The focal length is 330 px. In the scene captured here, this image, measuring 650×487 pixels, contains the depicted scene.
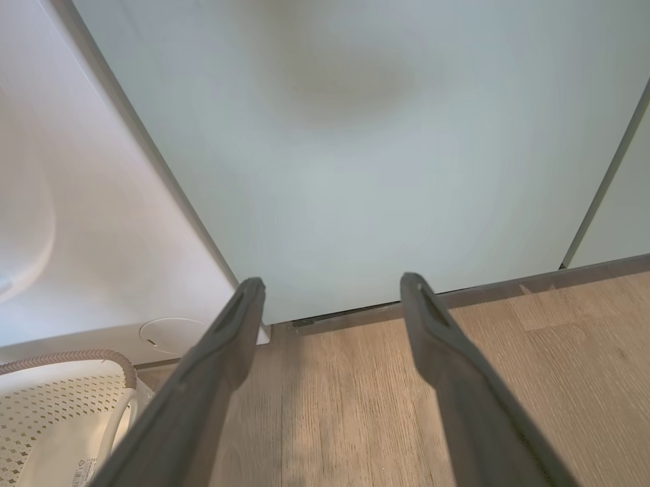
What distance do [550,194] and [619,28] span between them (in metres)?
0.16

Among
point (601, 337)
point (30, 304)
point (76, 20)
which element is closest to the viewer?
point (76, 20)

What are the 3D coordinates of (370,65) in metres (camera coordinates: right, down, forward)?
(0.033, -0.127, 0.234)

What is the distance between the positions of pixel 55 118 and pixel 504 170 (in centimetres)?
38.0

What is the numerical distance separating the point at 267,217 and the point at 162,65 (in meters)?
0.15

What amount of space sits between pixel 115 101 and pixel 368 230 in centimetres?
24.7

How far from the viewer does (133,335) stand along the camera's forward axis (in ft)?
1.51

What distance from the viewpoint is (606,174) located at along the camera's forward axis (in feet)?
1.08

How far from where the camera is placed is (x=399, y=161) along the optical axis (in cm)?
29.4

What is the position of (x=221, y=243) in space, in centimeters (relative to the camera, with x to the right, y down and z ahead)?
(-10.7, 0.1, 34.7)

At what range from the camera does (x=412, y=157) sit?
29.4 centimetres

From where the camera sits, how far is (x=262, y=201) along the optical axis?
1.024 feet

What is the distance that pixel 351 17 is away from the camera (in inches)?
8.31

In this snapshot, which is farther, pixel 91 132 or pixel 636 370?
pixel 636 370

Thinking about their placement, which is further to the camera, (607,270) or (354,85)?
(607,270)

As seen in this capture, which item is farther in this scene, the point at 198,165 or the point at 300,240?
the point at 300,240

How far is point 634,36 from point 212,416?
36.4cm

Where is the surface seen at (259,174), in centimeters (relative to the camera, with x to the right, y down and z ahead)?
(-5.6, -6.0, 29.0)

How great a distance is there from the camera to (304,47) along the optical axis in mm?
221

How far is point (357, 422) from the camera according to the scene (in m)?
0.44

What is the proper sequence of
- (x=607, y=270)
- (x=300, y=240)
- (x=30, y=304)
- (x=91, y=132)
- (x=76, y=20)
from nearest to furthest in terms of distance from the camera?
(x=76, y=20)
(x=91, y=132)
(x=300, y=240)
(x=30, y=304)
(x=607, y=270)

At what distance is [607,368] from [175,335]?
606mm

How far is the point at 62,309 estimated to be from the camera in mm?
406
